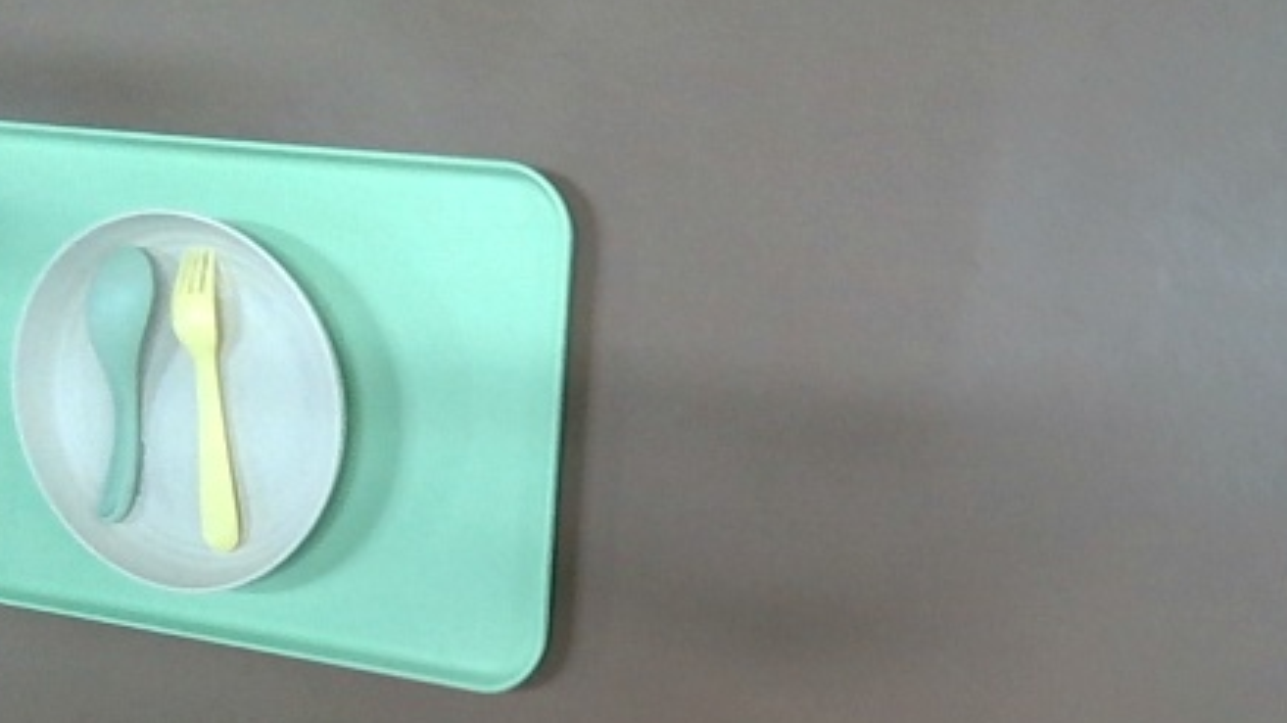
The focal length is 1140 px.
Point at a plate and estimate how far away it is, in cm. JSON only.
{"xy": [283, 395], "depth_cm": 59.1}
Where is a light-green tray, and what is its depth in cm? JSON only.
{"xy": [433, 263], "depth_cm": 56.4}
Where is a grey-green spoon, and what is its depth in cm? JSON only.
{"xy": [119, 301], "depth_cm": 57.6}
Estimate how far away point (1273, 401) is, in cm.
49.2
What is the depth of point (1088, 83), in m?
0.49
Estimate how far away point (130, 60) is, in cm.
58.5
